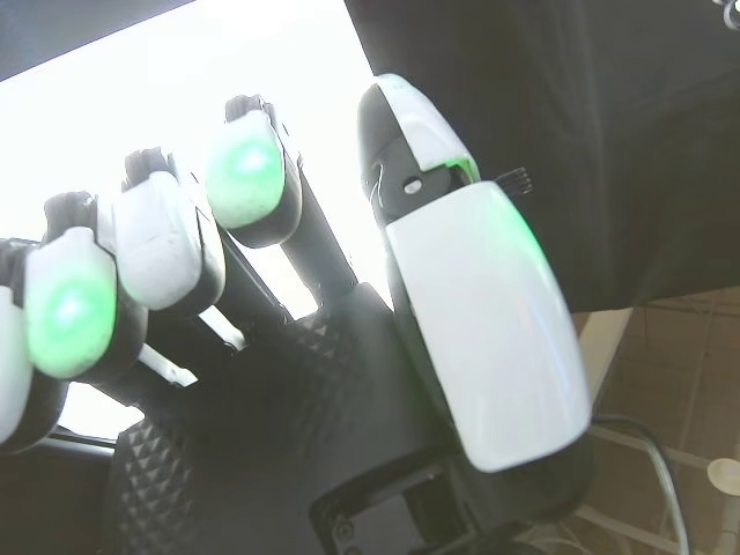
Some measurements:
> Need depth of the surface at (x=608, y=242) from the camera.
approx. 86.1 cm
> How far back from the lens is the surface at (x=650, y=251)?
approx. 86.0 cm
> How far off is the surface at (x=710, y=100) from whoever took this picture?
approx. 66.0 cm
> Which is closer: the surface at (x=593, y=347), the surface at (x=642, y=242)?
the surface at (x=642, y=242)
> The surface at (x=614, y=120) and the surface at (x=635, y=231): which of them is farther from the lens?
the surface at (x=635, y=231)
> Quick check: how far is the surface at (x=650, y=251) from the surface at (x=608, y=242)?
approx. 10.1 cm
